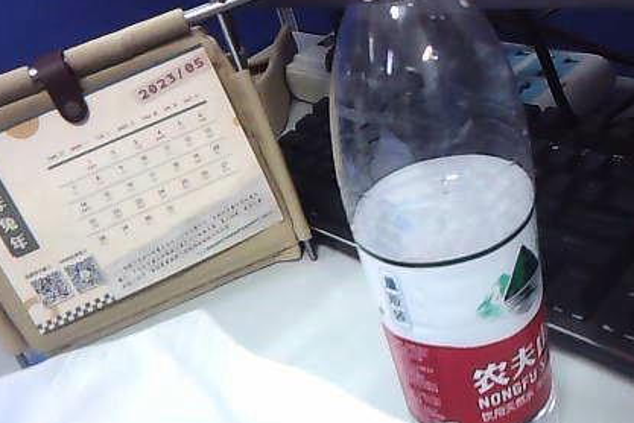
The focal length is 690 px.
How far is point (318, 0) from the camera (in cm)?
40.4
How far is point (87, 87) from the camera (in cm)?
39.1
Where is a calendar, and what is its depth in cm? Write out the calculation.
Pixel: (107, 197)
Endpoints: (55, 64), (150, 314)
Apparent size = √((150 − 55)² + (314 − 64)²) = 267 px
Physical size ≈ 15.3 cm
Distance from the camera = focal length × physical size ÷ apparent size = 690 × 15.3 ÷ 267 = 39.5 cm
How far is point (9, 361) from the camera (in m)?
0.44
